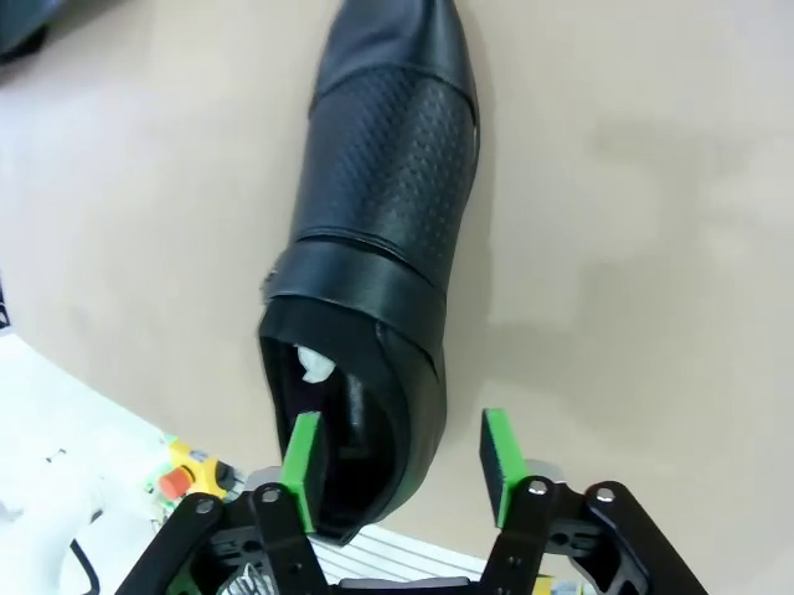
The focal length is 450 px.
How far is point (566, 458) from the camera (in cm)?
23.3
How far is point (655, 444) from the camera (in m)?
0.210
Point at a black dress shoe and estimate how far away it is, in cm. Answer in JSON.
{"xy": [360, 279], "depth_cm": 15.8}
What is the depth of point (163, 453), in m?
0.595
